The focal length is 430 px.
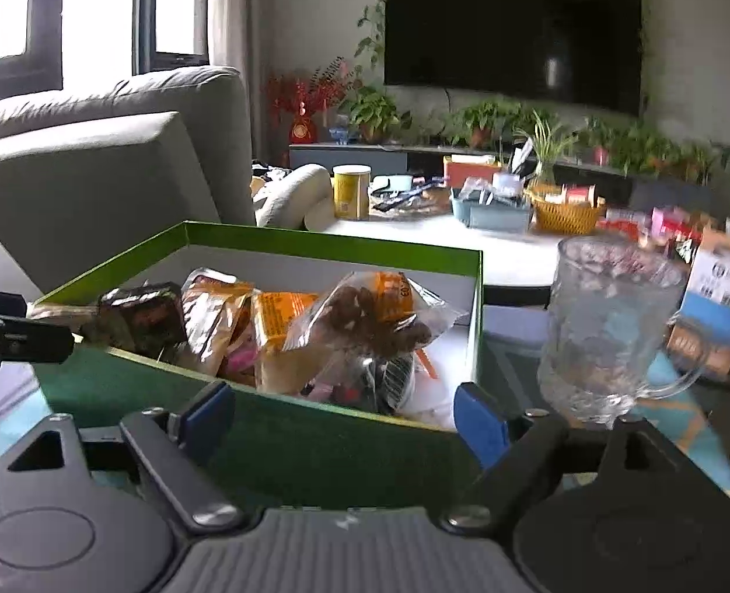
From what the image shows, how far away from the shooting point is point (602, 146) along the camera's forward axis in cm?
213.6

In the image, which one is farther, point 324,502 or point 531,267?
point 531,267

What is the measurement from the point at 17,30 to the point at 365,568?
1657mm

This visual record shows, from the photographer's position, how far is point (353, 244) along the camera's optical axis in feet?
1.152

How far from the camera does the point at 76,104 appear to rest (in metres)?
0.531

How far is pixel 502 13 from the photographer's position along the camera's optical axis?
6.525ft

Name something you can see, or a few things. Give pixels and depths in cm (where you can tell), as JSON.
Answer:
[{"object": "green box", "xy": [281, 447], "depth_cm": 17.7}, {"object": "glass mug", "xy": [611, 330]}]

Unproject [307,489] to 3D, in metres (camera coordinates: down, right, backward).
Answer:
(0.090, -0.026, -0.187)

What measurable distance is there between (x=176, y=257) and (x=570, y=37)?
2.562 meters

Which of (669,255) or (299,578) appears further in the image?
(669,255)

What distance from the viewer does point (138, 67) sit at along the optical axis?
154.5cm

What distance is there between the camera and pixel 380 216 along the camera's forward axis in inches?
39.47

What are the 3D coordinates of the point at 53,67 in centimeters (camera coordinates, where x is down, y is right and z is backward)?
(-77.6, -104.9, -103.8)

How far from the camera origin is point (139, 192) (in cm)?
53.3

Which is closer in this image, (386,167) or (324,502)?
(324,502)

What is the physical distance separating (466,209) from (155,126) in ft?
2.143

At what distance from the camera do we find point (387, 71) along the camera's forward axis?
2.267 meters

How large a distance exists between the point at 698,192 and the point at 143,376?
298.3 centimetres
